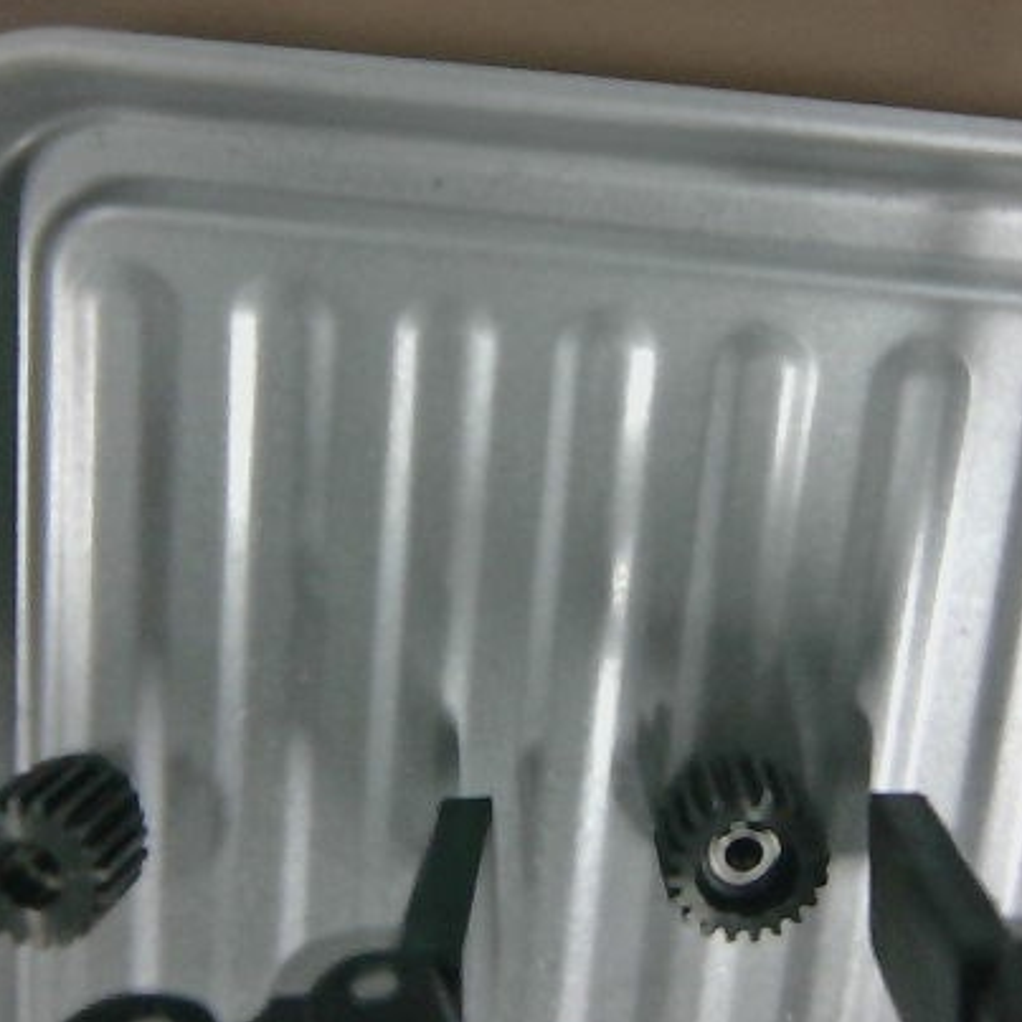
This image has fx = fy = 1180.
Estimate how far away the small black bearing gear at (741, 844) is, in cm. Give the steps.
True size: about 2.1 cm
Opposite edges: (741, 756), (741, 931)
Size in the image = 931 - 756 = 175 px
Depth = focal length * true size / size in the image = 1180 * 2.1 / 175 = 14.2 cm
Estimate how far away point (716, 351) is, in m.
0.15
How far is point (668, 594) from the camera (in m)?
0.15
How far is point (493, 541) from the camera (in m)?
0.15
